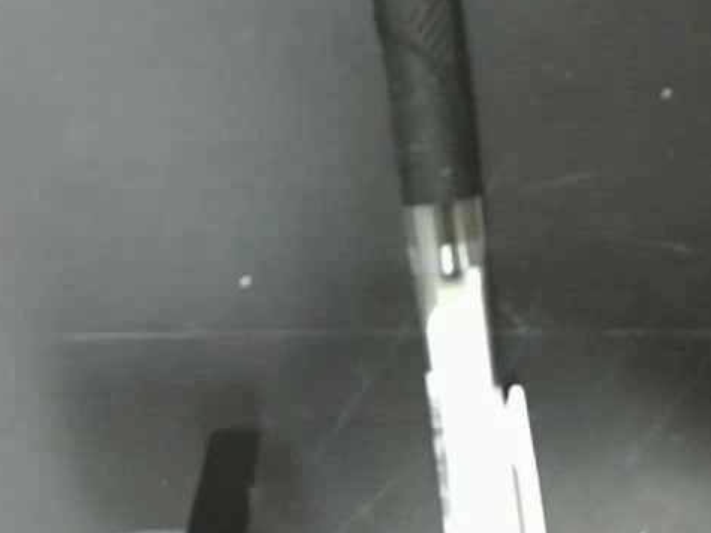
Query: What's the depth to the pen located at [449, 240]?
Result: 159 mm
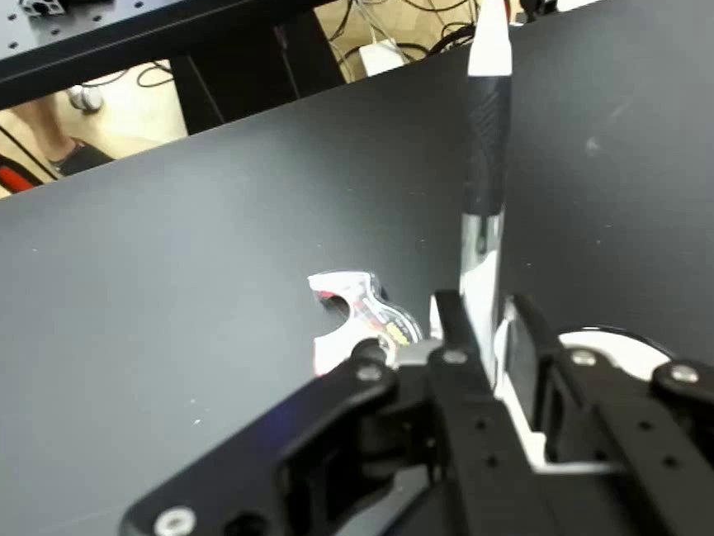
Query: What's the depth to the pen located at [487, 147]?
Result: 161 mm
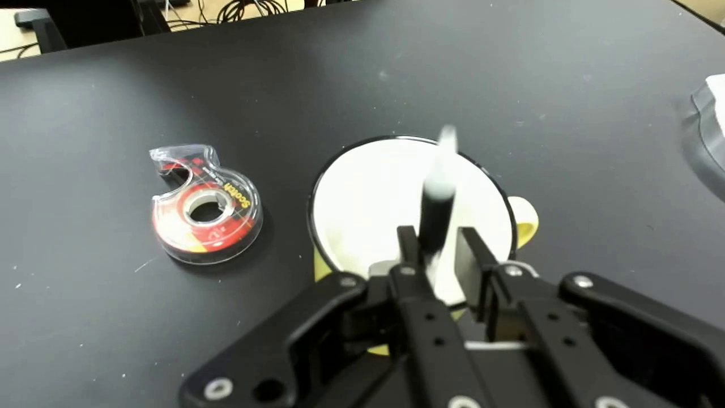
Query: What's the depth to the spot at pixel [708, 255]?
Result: 304 mm
